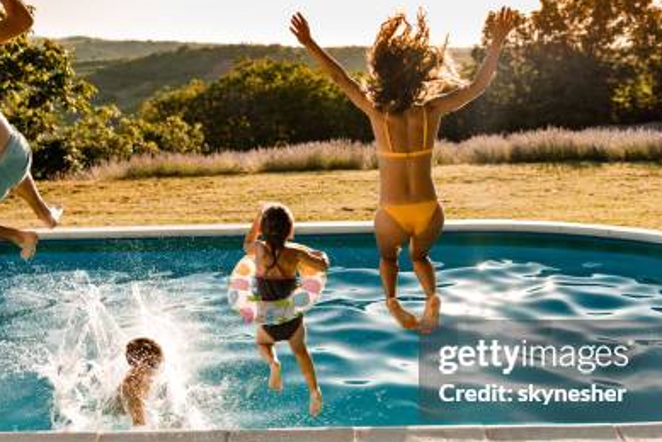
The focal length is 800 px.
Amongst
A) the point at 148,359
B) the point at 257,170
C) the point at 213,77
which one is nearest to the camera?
the point at 148,359

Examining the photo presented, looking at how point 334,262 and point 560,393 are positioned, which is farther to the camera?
point 334,262

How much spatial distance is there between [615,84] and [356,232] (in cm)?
1959

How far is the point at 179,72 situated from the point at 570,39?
164 feet

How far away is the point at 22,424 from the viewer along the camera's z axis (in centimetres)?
623

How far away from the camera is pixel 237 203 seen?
1377 cm

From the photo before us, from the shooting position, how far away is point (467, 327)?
8.13m

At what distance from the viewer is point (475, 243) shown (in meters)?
10.3

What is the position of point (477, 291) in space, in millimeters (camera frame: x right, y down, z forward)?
(1658, 802, 9073)

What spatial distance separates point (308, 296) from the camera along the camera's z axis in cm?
458

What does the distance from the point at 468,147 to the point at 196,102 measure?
1704cm

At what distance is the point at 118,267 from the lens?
10354mm

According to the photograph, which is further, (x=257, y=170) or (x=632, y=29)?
(x=632, y=29)

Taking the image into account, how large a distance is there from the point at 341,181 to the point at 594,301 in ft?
27.0

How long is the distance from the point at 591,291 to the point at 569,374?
6.92 feet

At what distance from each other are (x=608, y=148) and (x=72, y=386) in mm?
14470

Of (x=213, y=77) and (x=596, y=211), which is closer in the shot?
(x=596, y=211)

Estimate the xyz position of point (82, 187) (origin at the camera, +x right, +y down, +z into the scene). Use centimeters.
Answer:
(-517, -69, 1669)

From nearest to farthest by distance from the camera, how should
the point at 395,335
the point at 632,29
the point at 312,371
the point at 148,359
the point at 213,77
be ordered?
the point at 312,371 → the point at 148,359 → the point at 395,335 → the point at 632,29 → the point at 213,77

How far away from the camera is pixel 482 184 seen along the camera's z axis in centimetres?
1512

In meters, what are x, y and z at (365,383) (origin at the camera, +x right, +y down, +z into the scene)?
(0.30, 1.44, 7.03)

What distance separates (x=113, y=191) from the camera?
1595cm

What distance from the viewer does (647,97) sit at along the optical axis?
2741 centimetres
